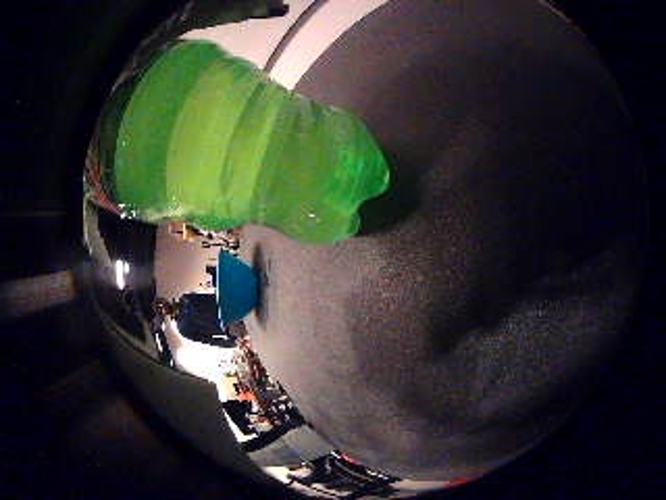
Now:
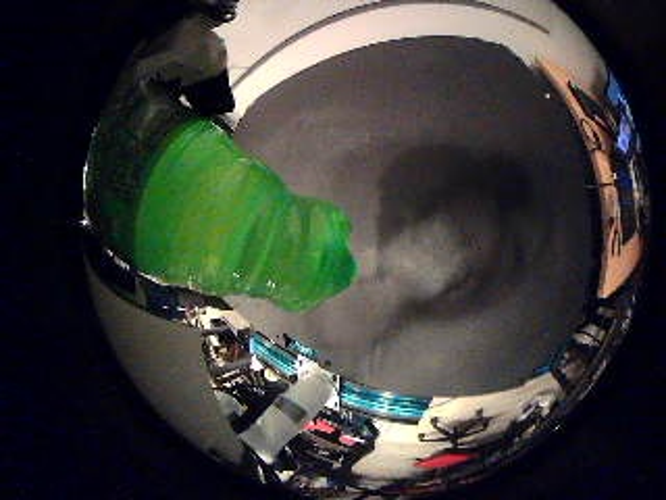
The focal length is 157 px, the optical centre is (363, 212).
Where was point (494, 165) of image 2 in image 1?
[523, 49]
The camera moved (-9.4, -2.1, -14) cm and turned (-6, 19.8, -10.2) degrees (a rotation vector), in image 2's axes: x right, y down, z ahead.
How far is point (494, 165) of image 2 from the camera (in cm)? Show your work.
In image 1: (523, 49)
Lens distortion: too large to triangulate
Depth by eye ≈ 19.7 cm
